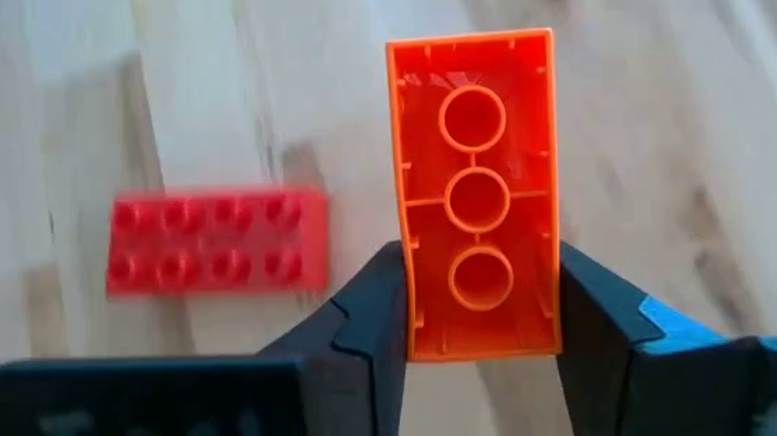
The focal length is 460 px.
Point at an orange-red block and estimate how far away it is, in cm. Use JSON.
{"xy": [473, 131], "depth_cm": 9.0}
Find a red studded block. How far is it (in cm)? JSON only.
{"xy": [235, 241], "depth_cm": 13.6}
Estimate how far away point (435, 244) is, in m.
0.091
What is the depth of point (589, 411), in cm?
7.4
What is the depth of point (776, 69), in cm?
15.0
